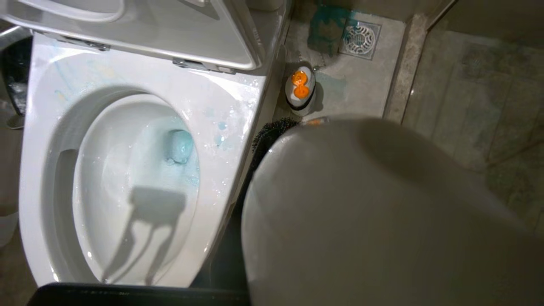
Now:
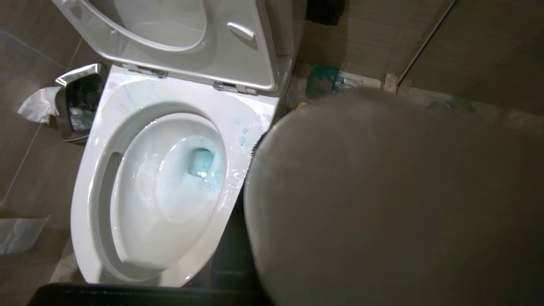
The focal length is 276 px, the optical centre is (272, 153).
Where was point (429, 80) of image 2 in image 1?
[471, 23]
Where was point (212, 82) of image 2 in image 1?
[171, 57]
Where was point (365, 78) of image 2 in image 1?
[385, 21]
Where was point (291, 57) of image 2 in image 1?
[282, 13]
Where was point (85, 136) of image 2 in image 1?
hidden
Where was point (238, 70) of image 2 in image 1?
[198, 45]
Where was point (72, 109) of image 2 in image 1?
[14, 86]
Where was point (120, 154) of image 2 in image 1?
[73, 150]
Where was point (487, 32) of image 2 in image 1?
out of view
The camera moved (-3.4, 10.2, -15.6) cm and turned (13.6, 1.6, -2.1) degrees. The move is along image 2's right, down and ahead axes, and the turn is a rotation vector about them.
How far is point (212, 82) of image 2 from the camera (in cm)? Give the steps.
Same point in image 1: (171, 57)
Lens distortion: small
Without the rotation = (171, 57) rotated by (-13.6, -1.6, 2.1) degrees = (170, 122)
Parallax in x = 170 - 212 = -42 px
Pixels from centre = 170 - 272 = -102 px
Depth = (focal length * move right - pixels from centre * move ahead) / parallax = (276 * (-3.4) - (-102) * (-15.6)) / (-42) = (-938.4 - 1591.2) / (-42) = -2529.6 / (-42) = 60.2 cm
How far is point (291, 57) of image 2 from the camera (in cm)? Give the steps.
Same point in image 1: (282, 13)
Lens distortion: small
Without the rotation = (282, 13) rotated by (-13.6, -1.6, 2.1) degrees = (277, 88)
Parallax in y = 88 - 57 = 31 px
Pixels from centre = 88 - 153 = -65 px
Depth = (focal length * move down - pixels from centre * move ahead) / parallax = (276 * 10.2 - (-65) * (-15.6)) / 31 = (2815.2 - 1014) / 31 = 1801.2 / 31 = 58.1 cm
